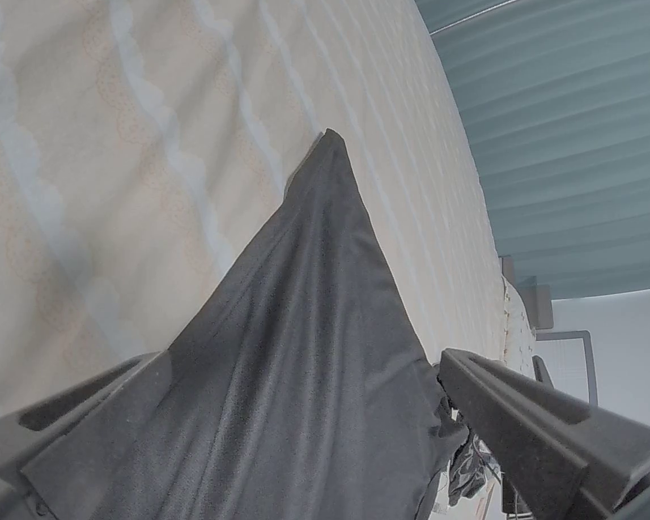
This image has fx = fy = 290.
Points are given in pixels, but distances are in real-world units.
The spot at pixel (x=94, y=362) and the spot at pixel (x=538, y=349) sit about 188.7 cm from each other.
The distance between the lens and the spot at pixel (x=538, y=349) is 142.3 cm.
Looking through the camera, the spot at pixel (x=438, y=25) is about 106.9 cm away.
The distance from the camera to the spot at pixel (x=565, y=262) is 152.5 cm.
